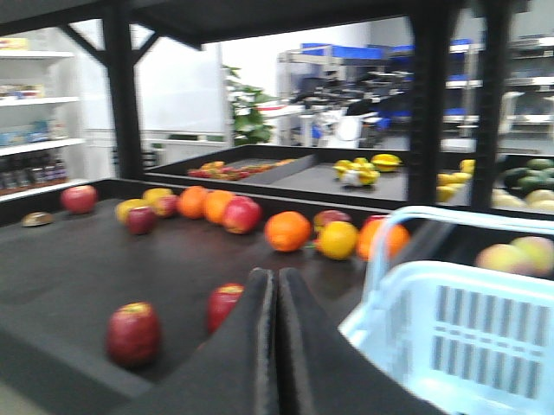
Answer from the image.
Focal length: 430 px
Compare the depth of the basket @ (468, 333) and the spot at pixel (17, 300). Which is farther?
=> the spot at pixel (17, 300)
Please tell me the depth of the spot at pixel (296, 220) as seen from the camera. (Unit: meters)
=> 0.950 meters
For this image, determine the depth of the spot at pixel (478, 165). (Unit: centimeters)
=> 88.7 centimeters
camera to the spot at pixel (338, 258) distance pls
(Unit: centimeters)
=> 89.1 centimeters
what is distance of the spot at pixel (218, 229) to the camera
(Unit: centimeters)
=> 114.5 centimeters
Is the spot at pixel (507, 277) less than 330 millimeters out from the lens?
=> no
